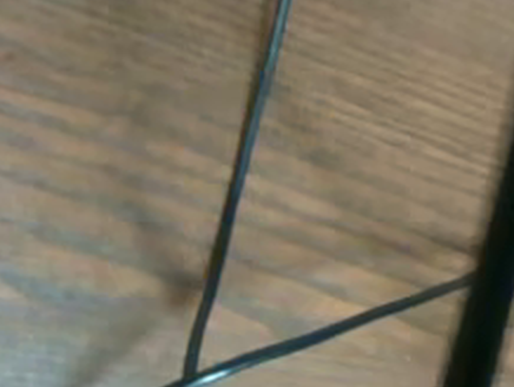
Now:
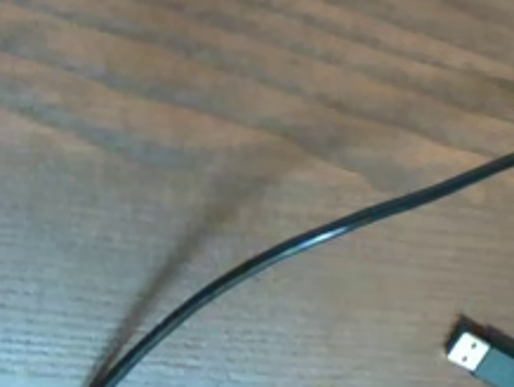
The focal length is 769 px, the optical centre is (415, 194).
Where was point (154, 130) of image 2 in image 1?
[76, 279]
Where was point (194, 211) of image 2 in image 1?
[106, 354]
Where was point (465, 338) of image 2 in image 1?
out of view
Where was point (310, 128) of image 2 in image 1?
[221, 282]
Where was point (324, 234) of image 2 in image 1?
[226, 379]
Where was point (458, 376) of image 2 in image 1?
out of view
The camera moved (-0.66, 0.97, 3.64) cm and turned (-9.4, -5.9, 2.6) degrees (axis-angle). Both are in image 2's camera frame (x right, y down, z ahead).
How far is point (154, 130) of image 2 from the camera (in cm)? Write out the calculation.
Match in image 1: (76, 279)
Lens distortion: small
Without the rotation = (76, 279) rotated by (9.4, 5.9, -2.6) degrees = (170, 164)
Parallax in y = 164 − 130 = 34 px
Pixels from centre = 164 − 194 = -30 px
Depth = (focal length × move down − pixels from centre × move ahead) ÷ parallax = (769 × 0.97 − (-30) × 3.64) ÷ 34 = (745.93 − (-109.2)) ÷ 34 = 855.13 ÷ 34 = 25.2 cm
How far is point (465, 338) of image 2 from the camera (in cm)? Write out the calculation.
Match in image 1: out of view, so can't triangulate
Estimated depth ≈ 28.6 cm
